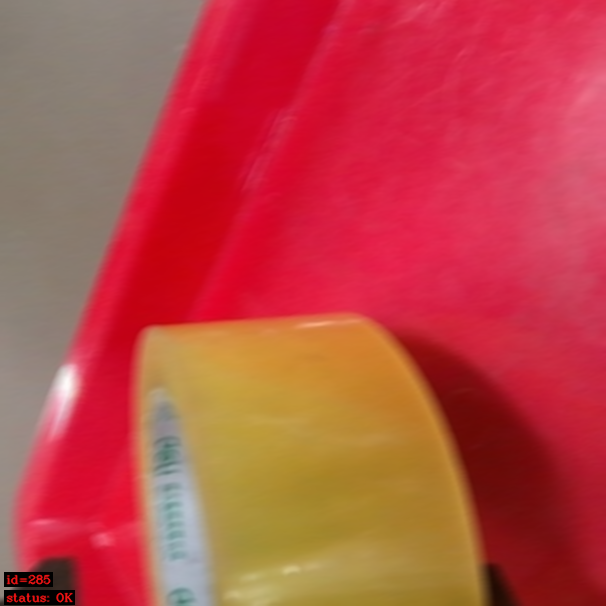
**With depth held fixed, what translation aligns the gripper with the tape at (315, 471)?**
0.4 inches right and 1.6 inches up to line up with the tape at (315, 471).

